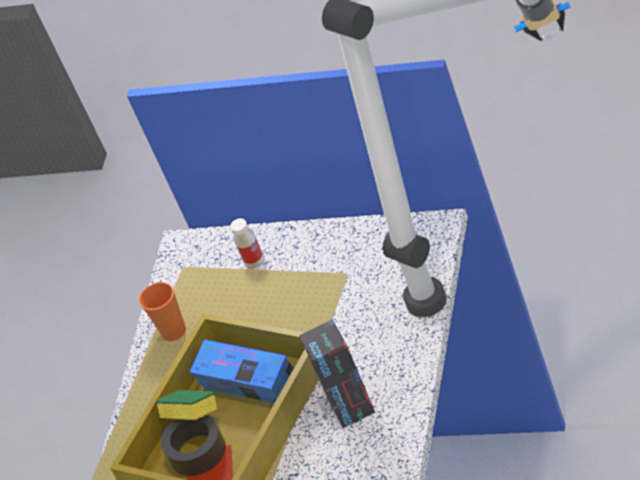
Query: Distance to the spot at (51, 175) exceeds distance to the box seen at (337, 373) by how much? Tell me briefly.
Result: Approximately 2.18 m.
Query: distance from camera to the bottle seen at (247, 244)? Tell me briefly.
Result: Somewhere near 4.47 m.
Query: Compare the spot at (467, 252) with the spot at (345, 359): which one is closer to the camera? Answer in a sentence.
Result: The spot at (345, 359) is in front.
